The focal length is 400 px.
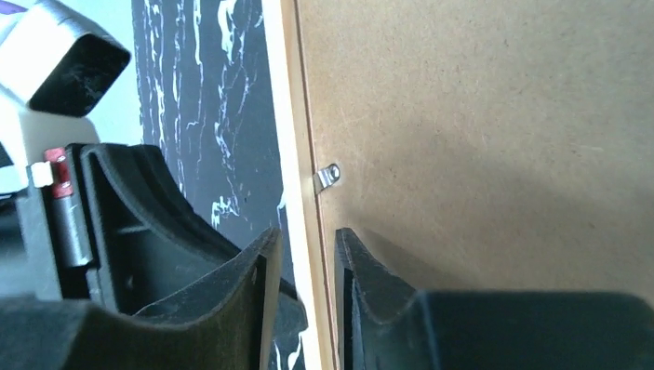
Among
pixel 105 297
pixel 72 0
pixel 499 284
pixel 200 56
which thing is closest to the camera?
pixel 499 284

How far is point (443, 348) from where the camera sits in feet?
0.104

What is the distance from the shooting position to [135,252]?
17.6 centimetres

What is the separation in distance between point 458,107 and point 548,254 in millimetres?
46

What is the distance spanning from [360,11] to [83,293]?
16.0cm

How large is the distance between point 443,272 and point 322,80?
90mm

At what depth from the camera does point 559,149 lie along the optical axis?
0.095 m

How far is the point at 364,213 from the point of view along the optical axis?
15.6 centimetres

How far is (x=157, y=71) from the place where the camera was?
15.85 inches

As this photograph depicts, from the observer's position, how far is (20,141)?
16.0 centimetres

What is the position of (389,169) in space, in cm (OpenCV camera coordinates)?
(2.2, -0.5, 14.1)

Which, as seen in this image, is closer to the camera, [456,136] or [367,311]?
[367,311]

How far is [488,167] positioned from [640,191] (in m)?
0.035

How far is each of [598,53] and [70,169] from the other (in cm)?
17.9

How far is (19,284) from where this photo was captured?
16.9 centimetres

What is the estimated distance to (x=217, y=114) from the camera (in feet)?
0.957

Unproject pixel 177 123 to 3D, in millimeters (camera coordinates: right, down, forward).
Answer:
(-139, -57, 374)

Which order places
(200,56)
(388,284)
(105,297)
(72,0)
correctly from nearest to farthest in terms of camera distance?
(388,284) → (105,297) → (200,56) → (72,0)

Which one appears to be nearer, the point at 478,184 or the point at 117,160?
the point at 478,184

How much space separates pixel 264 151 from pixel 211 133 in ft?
0.279

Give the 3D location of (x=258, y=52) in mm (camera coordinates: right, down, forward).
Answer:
(-39, -74, 227)

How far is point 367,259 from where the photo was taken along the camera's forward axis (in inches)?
4.17

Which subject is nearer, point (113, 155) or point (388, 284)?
point (388, 284)
